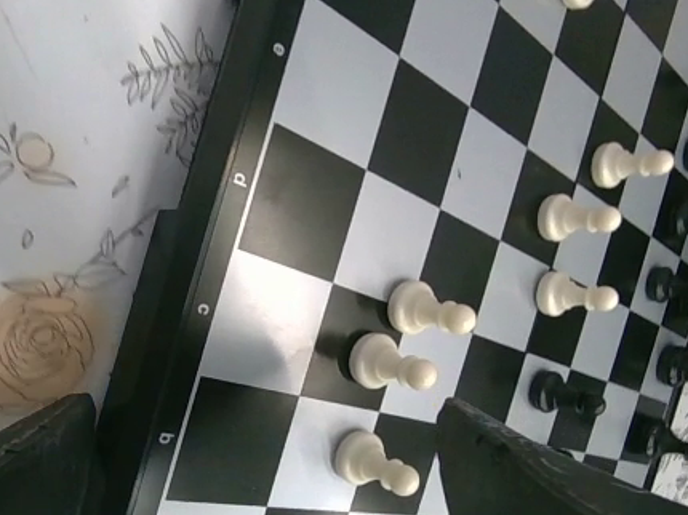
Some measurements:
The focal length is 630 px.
Which horizontal direction in the frame leads the black pawn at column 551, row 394 to the chessboard at column 434, row 95?
1) left 2) right
1

Image question: is the chessboard at column 434, row 95 up or down from the black pawn?
1) up 2) down
1

